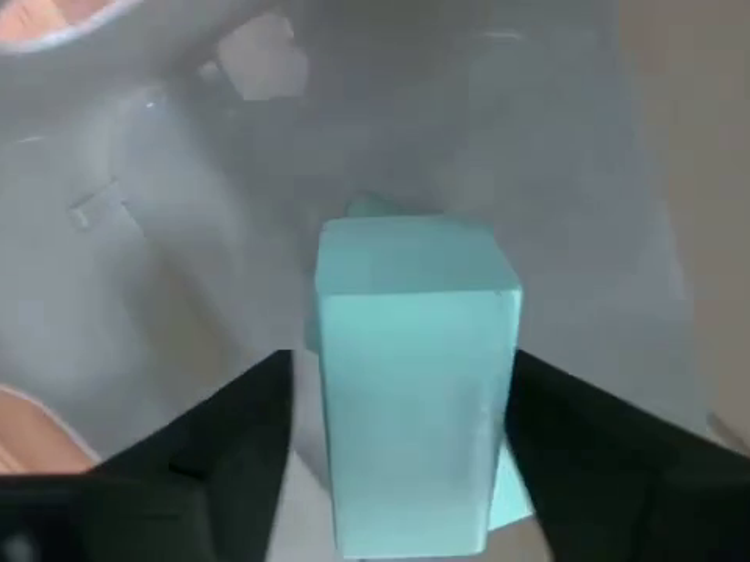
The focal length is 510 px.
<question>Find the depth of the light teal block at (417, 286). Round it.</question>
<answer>8 cm.</answer>
